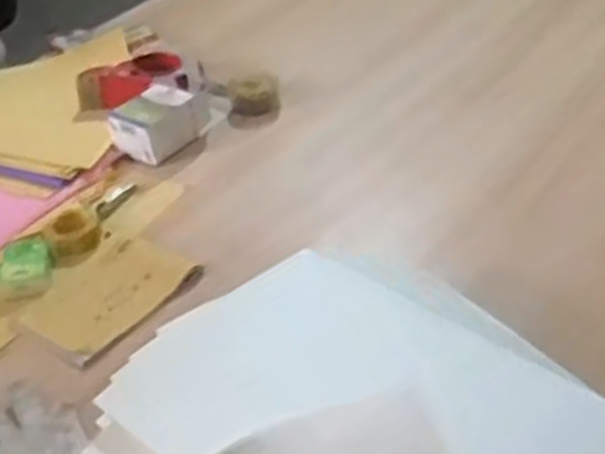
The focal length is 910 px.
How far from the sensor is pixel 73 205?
1150mm

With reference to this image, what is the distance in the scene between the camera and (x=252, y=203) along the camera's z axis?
1144 millimetres

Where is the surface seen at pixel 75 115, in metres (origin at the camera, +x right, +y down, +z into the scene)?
(-0.329, -0.161, 1.313)

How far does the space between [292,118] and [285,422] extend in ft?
2.366

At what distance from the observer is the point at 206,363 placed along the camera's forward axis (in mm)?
769

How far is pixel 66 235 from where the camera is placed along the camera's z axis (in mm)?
1106

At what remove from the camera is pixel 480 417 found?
0.700m

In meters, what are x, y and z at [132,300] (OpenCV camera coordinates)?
(-0.192, 0.083, 1.013)

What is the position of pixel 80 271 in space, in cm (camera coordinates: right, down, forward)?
(-25.9, 5.3, 105.0)

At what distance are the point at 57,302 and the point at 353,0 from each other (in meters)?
0.966

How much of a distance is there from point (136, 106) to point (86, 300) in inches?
12.55

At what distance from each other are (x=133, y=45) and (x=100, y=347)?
684mm

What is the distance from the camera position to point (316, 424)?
69.7cm

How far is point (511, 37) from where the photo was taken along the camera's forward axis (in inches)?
59.91

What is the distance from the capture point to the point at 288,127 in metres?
1.349

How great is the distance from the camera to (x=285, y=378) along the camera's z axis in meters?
0.734

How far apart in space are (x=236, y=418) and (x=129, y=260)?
396 mm

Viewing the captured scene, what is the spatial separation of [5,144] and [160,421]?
0.684m
